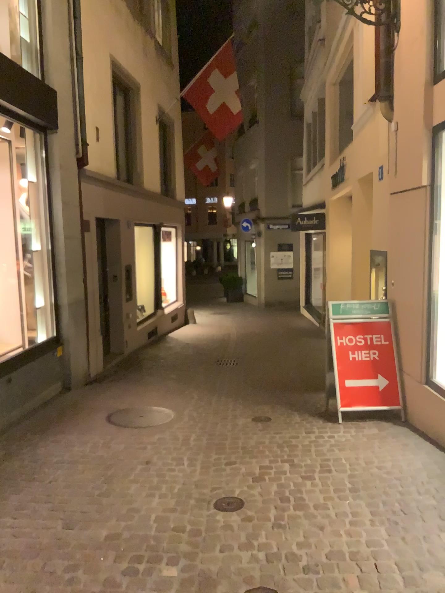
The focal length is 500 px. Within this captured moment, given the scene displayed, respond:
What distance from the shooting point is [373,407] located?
4.83m

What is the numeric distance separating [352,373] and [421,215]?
1.62m

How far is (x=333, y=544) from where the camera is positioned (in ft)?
8.97

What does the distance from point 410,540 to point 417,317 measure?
221cm

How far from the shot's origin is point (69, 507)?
3.22m

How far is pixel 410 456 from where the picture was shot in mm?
3818

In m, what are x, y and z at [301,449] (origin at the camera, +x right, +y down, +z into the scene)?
(0.66, 1.31, 4.09)

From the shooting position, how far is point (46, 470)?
3.78 m

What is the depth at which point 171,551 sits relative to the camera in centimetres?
275

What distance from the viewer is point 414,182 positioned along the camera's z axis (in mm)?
4320

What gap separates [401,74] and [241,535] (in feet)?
12.6

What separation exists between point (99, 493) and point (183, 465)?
2.30 feet

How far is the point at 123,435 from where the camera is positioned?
14.8ft

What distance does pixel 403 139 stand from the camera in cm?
437

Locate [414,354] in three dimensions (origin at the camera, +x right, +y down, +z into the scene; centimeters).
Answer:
(176, 59, 452)

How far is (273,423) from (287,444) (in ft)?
1.78

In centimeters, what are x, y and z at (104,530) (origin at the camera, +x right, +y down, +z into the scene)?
(-70, 143, 295)
